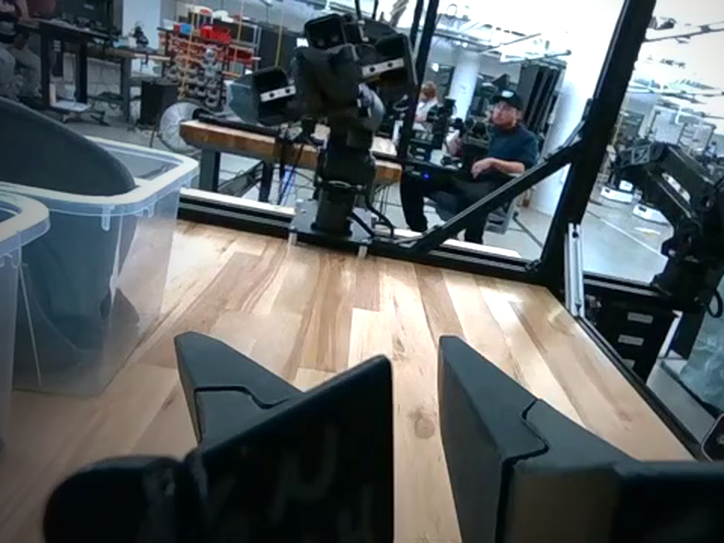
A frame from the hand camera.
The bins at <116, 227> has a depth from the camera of 34 cm.
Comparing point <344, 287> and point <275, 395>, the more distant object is point <344, 287>.
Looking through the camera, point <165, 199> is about 43 cm away.
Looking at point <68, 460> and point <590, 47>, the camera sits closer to point <68, 460>.
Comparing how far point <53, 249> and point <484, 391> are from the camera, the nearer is point <484, 391>.
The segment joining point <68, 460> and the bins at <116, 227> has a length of 15 cm.
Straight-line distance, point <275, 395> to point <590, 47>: 475 cm.
